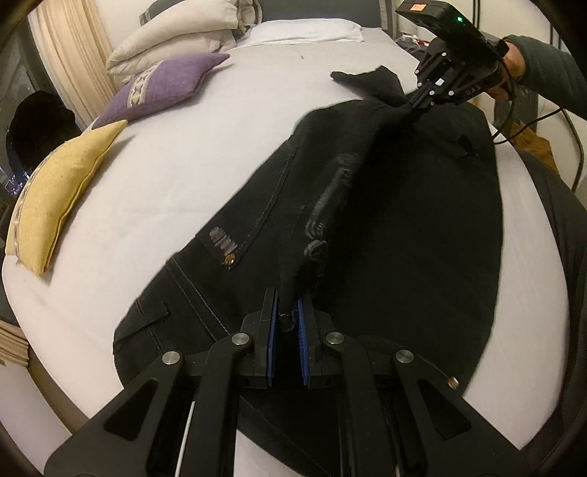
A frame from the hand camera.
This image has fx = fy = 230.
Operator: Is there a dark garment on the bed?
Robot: Yes, a dark garment is lying on the bed.
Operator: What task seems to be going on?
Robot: Handling or folding a dark garment
Operator: Let me know the depth of the purple cushion near (161,84). Give it in meters.
Robot: Approx. 0.467 metres.
Operator: How much distance separates the camera from the white bed near (205,161)? Give it in meters.
Robot: Approx. 0.337 metres.
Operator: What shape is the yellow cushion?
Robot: The yellow cushion is roughly rectangular.
